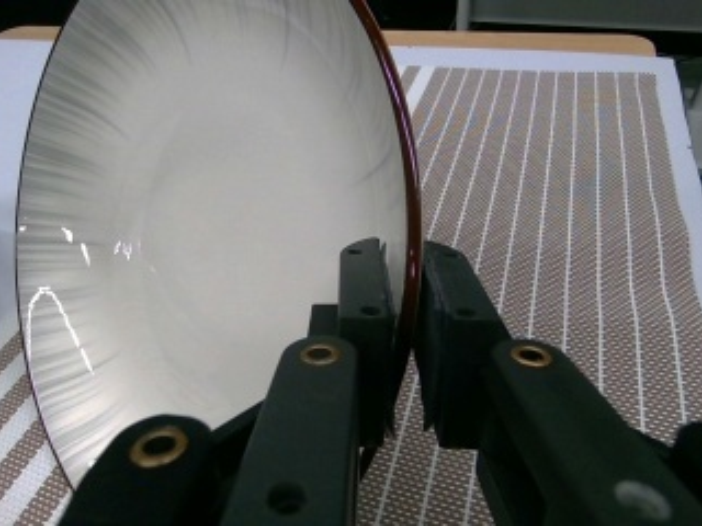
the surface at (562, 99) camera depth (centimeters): 30.5
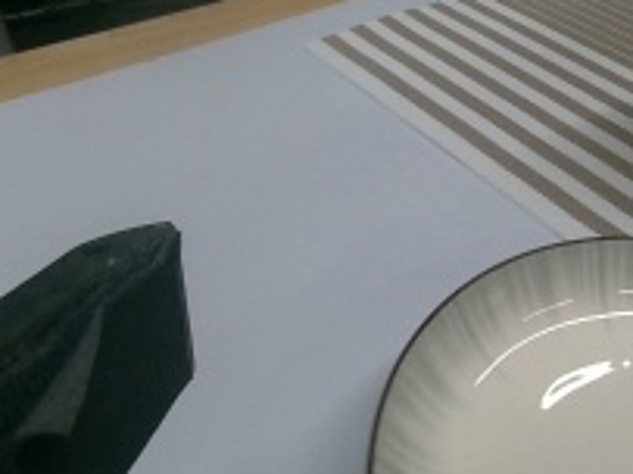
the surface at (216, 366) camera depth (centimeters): 26.7
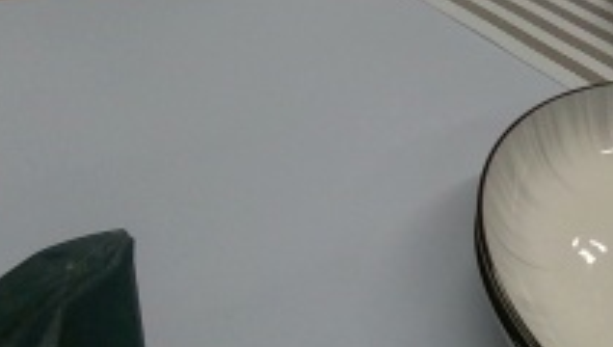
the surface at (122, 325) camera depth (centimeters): 8.3
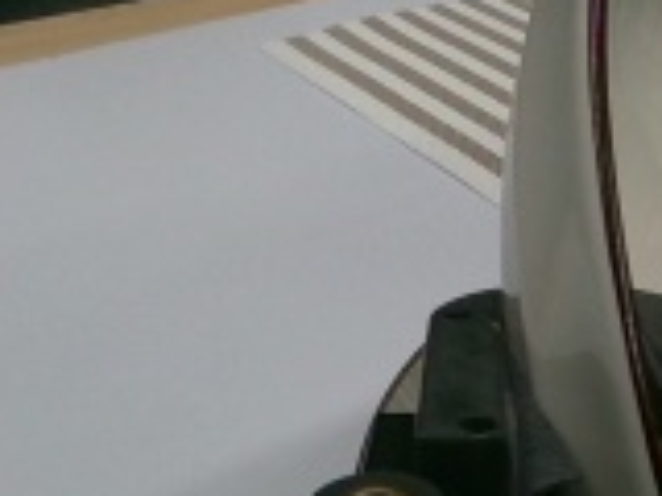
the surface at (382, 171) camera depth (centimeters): 36.2
